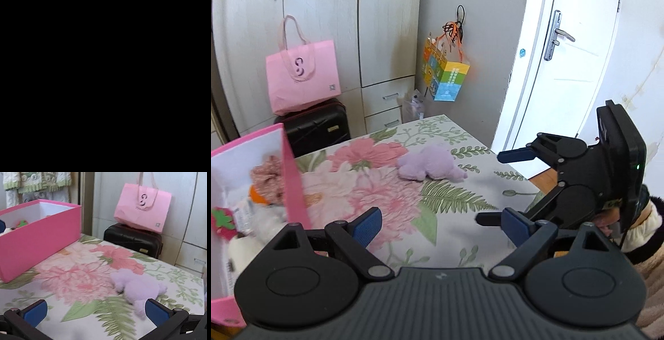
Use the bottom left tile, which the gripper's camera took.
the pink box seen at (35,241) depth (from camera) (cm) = 33.0
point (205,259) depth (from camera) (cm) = 92.4
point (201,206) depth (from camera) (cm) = 79.5
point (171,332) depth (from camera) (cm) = 6.2
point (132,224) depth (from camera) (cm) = 91.3
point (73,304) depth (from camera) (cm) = 26.6
